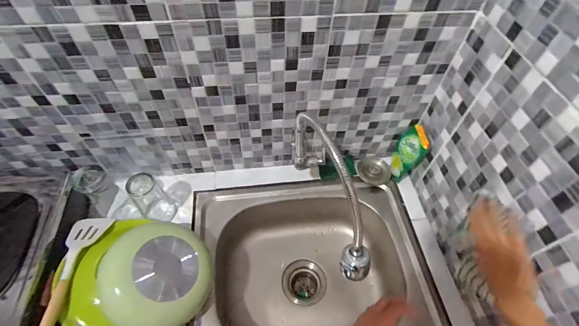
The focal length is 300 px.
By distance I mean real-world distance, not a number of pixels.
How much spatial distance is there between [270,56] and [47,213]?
1.669 feet

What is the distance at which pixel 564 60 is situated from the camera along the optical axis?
0.366 m

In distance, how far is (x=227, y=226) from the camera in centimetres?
69.7

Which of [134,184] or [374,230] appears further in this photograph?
[374,230]

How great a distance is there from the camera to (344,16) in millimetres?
473

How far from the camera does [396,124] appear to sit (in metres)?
0.702

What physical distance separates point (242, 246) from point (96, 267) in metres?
0.317

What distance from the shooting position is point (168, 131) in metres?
0.620

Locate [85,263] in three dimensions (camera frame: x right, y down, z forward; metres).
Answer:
(-0.356, 0.176, 0.519)

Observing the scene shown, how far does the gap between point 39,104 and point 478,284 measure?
837 mm

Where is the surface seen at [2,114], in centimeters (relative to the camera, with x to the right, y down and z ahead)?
(-51.3, -8.7, 53.1)

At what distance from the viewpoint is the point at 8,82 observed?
1.585ft

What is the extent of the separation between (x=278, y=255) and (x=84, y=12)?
63.0 cm

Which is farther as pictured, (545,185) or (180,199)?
(180,199)

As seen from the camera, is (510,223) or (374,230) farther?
(374,230)

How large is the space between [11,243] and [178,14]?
0.493 metres

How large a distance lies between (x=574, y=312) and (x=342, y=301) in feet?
1.510

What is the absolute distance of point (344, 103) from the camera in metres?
0.626

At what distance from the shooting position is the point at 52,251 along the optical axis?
0.524 meters

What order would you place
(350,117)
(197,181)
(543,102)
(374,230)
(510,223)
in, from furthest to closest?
(374,230) > (197,181) > (350,117) > (510,223) > (543,102)

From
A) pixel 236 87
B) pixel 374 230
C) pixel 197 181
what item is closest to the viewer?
pixel 236 87

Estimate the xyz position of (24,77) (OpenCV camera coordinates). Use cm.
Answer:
(-46.1, -14.8, 51.5)

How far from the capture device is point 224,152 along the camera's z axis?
70.5 cm
